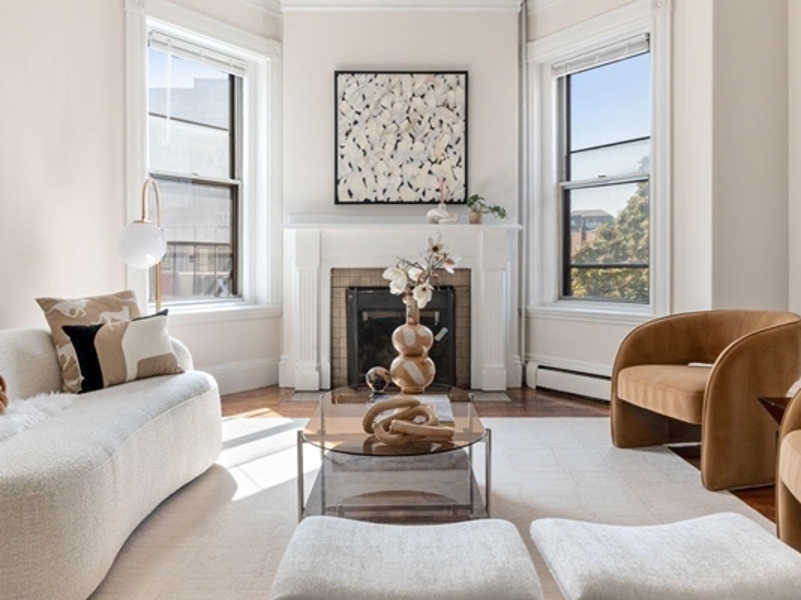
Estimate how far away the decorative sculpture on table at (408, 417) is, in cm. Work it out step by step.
Opposite edges: (364, 431), (452, 425)
True size ~ 30.4 cm
Apparent size = sqrt((452 - 364)**2 + (431 - 425)**2) = 88 px
Focal length ~ 740 px
Depth = focal length * true size / apparent size = 740 * 30.4 / 88 = 255.6 cm
